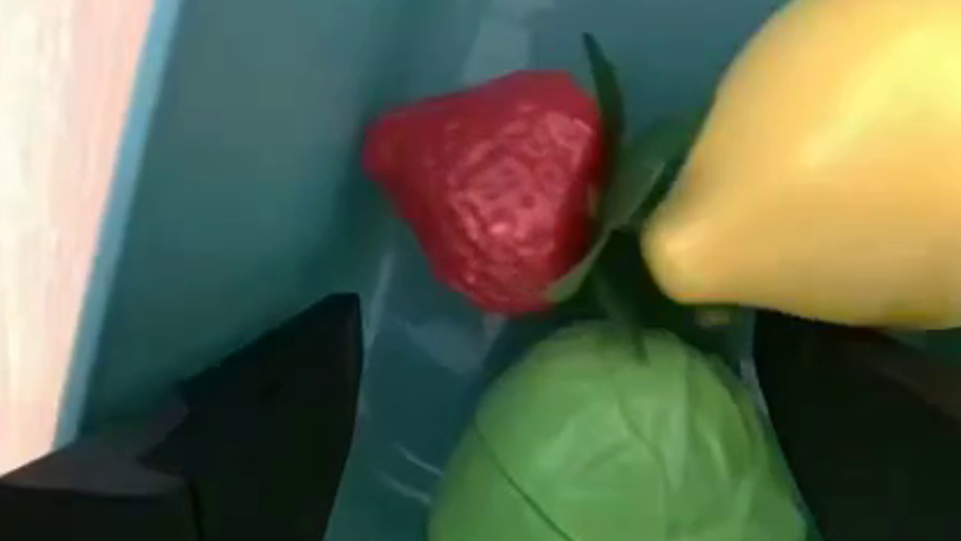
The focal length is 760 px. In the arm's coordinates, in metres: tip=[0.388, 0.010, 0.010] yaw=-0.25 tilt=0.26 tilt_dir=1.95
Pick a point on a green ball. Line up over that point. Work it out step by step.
Green ball: pixel (609, 467)
Where the gripper would land: (553, 318)
Offset right in the picture: about 0.008 m
Offset up in the picture: about -0.008 m
Picture right, in the arm's axes = (cos(yaw), sin(yaw)) = (cos(-0.25), sin(-0.25)) = (0.969, -0.247)
Picture up, in the arm's axes = (-sin(yaw), cos(yaw)) = (0.247, 0.969)
Move = offset right * picture right + offset up * picture up = 0.008 * (0.969, -0.247) + (-0.008) * (0.247, 0.969) = (0.006, -0.010) m
New position = tip + move = (0.388, 0.010) + (0.006, -0.010) = (0.394, 0.000) m
Distance to move = sqrt(0.006^2 + (-0.010)^2) = 0.012 m
Already lined up (within 0.02 m)? 0.012 < 0.02, so yes
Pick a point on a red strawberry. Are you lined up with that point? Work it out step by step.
Red strawberry: pixel (493, 189)
Where the gripper would land: (553, 318)
Offset right in the picture: about -0.006 m
Offset up in the picture: about 0.021 m
Picture right, in the arm's axes = (cos(yaw), sin(yaw)) = (cos(-0.25), sin(-0.25)) = (0.969, -0.247)
Picture up, in the arm's axes = (-sin(yaw), cos(yaw)) = (0.247, 0.969)
Move = offset right * picture right + offset up * picture up = -0.006 * (0.969, -0.247) + 0.021 * (0.247, 0.969) = (-0.001, 0.022) m
New position = tip + move = (0.388, 0.010) + (-0.001, 0.022) = (0.387, 0.032) m
Distance to move = sqrt((-0.001)^2 + 0.022^2) = 0.022 m
Lined up (within 0.02 m)? 0.022 >= 0.02, so no
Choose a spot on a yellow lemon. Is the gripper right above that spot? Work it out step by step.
Yellow lemon: pixel (934, 133)
Where the gripper would land: (553, 318)
Offset right in the picture: about 0.037 m
Offset up in the picture: about 0.029 m
Picture right, in the arm's axes = (cos(yaw), sin(yaw)) = (cos(-0.25), sin(-0.25)) = (0.969, -0.247)
Picture up, in the arm's axes = (-sin(yaw), cos(yaw)) = (0.247, 0.969)
Move = offset right * picture right + offset up * picture up = 0.037 * (0.969, -0.247) + 0.029 * (0.247, 0.969) = (0.043, 0.019) m
New position = tip + move = (0.388, 0.010) + (0.043, 0.019) = (0.431, 0.029) m
Distance to move = sqrt(0.043^2 + 0.019^2) = 0.047 m
Lined up (within 0.02 m)? 0.047 >= 0.02, so no
